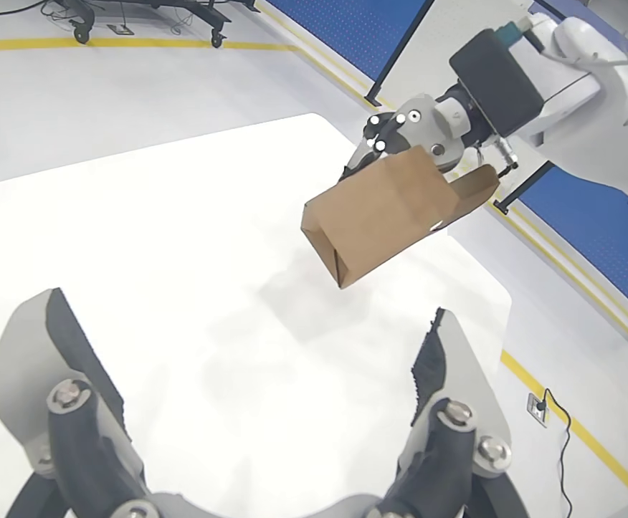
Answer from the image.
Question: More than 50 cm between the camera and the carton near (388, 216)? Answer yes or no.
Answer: no

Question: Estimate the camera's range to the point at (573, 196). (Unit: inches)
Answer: 108.2

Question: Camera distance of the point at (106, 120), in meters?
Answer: 1.392

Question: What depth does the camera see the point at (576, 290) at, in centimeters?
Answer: 262.9

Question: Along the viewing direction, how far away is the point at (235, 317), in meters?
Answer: 0.365

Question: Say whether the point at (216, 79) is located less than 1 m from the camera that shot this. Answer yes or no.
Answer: no

